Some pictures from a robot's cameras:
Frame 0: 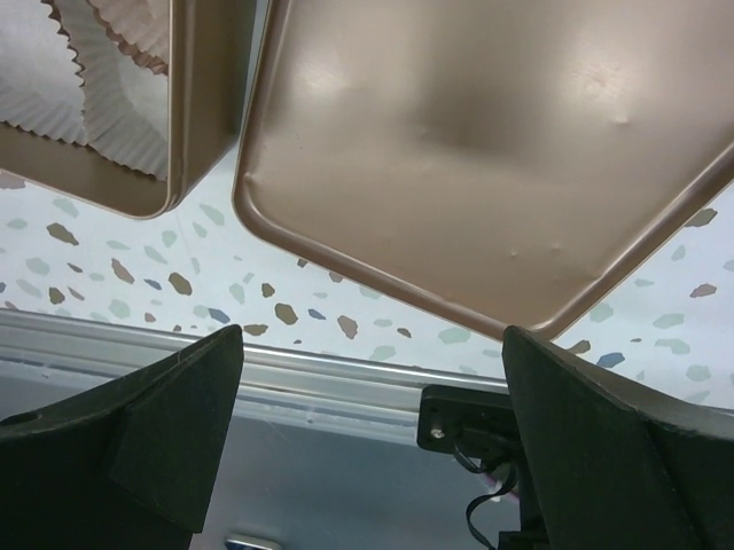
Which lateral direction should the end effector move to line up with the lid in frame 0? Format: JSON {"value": "right"}
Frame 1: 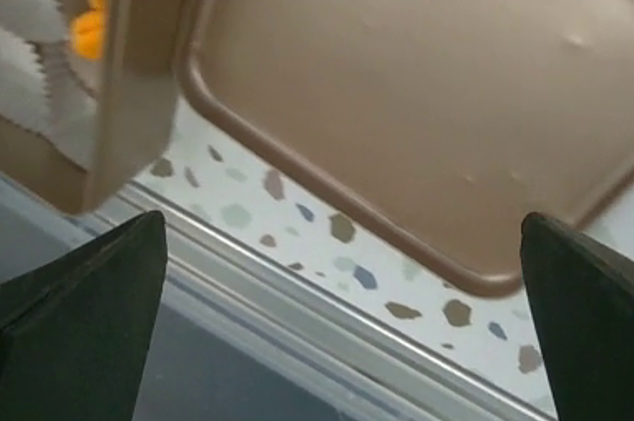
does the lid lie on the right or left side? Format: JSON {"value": "right"}
